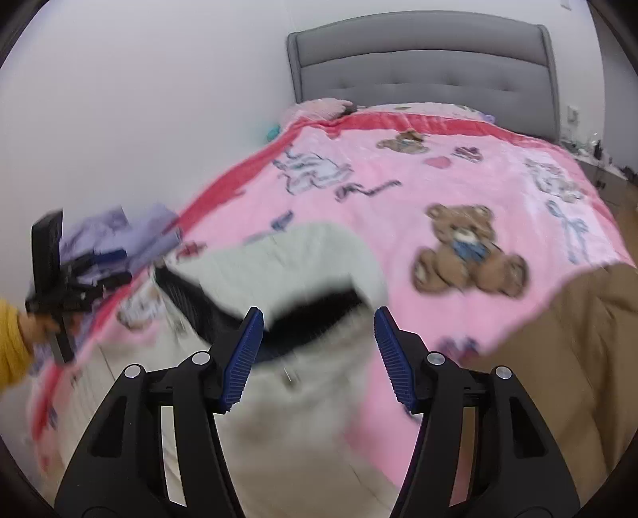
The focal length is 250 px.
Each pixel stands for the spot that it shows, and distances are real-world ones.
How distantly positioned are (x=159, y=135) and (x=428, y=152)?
953 mm

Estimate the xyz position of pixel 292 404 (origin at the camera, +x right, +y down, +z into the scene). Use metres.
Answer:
(-0.022, 0.134, 0.187)

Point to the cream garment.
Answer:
[287, 259]

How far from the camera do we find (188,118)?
807 mm

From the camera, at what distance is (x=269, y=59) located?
1.083 m

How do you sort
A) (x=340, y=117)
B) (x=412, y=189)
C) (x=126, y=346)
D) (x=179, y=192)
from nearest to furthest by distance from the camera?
(x=126, y=346)
(x=412, y=189)
(x=179, y=192)
(x=340, y=117)

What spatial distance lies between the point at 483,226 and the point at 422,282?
17.5 cm

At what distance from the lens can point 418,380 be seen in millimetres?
67

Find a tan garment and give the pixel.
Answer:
(590, 339)

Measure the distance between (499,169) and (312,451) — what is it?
0.690 meters

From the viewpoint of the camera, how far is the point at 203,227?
0.558 meters

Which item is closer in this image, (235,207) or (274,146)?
(235,207)

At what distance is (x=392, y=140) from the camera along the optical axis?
0.762m

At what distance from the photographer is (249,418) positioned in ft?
0.597

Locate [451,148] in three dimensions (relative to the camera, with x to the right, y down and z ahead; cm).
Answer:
(41.0, -32.2, 62.3)

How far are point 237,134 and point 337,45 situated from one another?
0.807m

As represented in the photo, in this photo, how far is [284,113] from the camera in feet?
4.015

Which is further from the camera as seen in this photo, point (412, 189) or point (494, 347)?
point (412, 189)

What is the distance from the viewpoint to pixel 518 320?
0.724 feet
